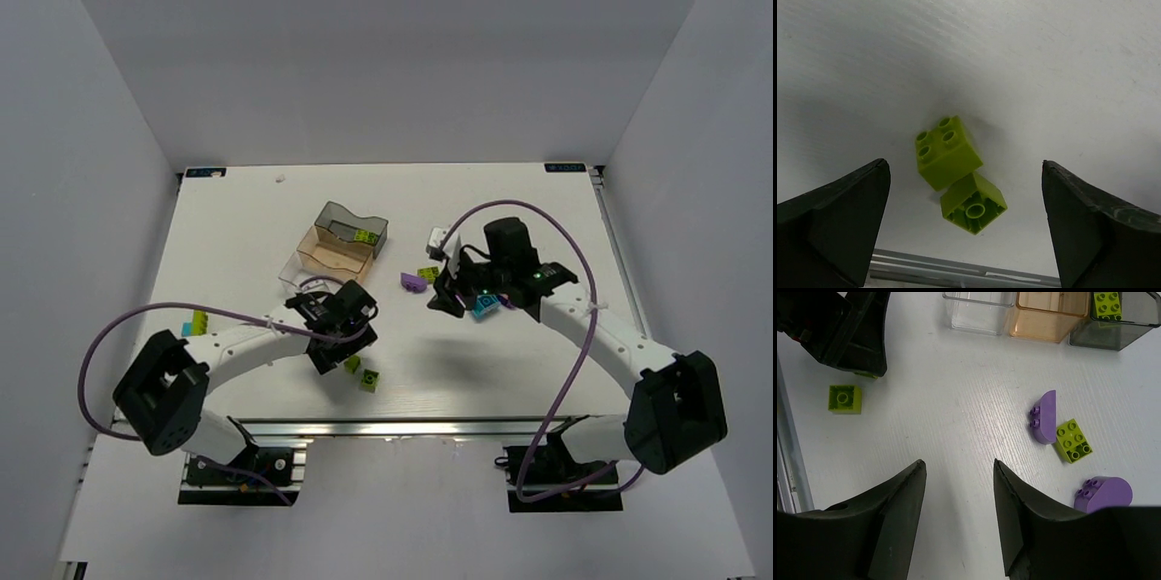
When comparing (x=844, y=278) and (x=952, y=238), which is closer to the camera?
(x=844, y=278)

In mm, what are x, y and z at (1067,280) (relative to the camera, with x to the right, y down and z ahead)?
(35, 49, 107)

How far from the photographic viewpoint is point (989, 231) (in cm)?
24.7

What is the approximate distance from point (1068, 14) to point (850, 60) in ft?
0.40

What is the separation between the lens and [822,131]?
17.1 cm

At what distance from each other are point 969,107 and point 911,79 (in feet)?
0.13

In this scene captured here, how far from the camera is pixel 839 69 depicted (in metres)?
0.15

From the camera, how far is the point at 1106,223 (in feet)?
0.25

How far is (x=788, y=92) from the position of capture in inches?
6.10

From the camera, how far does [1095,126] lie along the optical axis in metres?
0.21

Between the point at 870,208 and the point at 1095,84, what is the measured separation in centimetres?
15.4

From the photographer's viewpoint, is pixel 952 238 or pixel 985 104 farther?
pixel 952 238

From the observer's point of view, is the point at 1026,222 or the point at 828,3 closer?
the point at 828,3

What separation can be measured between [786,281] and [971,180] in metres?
0.13

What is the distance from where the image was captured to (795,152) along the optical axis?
17.4 cm

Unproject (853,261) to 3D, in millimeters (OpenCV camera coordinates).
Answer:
(-42, 43, 109)

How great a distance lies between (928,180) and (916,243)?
3.72 inches

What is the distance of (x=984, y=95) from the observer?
178mm

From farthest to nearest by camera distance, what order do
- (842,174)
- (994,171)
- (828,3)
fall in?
(994,171), (842,174), (828,3)

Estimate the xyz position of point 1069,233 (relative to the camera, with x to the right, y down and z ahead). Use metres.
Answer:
(0.035, 0.032, 0.104)

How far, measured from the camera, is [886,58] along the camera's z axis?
15.5 cm

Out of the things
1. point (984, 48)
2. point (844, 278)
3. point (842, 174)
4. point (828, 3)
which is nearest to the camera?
point (844, 278)

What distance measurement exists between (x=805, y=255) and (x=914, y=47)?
11.1cm
